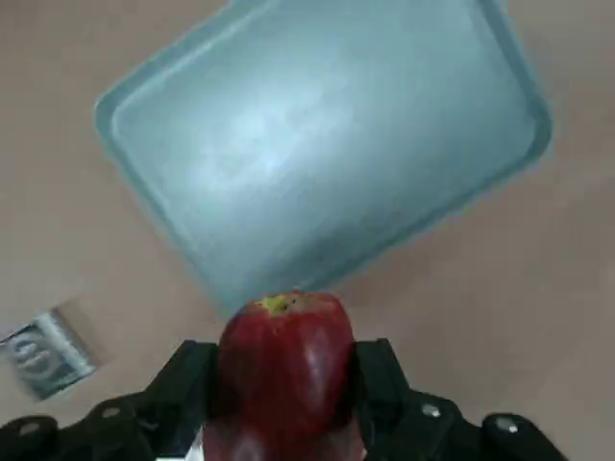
Pixel <423, 30>: less than 580 millimeters from camera? Answer yes or no. -> Yes.
how far between the gray tray at <317, 134> and pixel <307, 279>
Use mm. Roughly is fine. -> 136 millimeters.
Report the depth value at the gray tray at <317, 134>. Use mm. Roughly is fine. -> 337 millimeters.
How far back from the lens is pixel <399, 319> in mm? Roughly is fine. -> 369 millimeters.
What's the z-distance of pixel <205, 43> from the camera in mm? Roughly is fine. -> 323 millimeters.
So how far away from us is pixel <112, 249> in this picture in mm? Roughly is fine. -> 355 millimeters.
distance camera pixel <307, 279>
Use mm. Roughly is fine. -> 360 millimeters.
Is pixel <552, 36> less than 790 millimeters from the camera? Answer yes or no. -> Yes.
